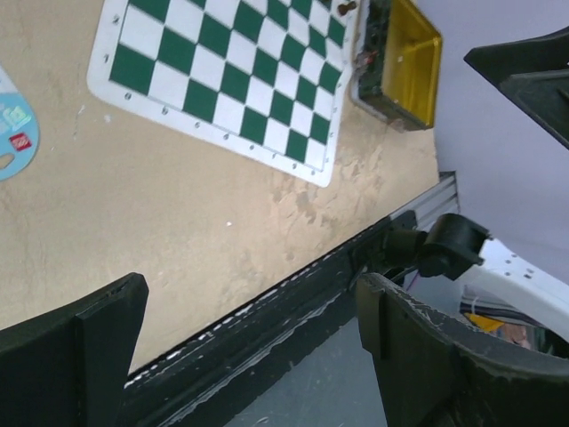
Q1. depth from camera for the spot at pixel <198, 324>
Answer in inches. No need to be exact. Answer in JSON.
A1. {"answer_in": 16}

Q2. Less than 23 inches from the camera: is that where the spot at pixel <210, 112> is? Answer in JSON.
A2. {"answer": true}

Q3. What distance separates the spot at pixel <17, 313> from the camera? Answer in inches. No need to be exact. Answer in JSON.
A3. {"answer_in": 11}

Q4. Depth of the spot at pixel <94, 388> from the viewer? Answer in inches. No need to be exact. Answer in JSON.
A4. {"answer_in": 4}

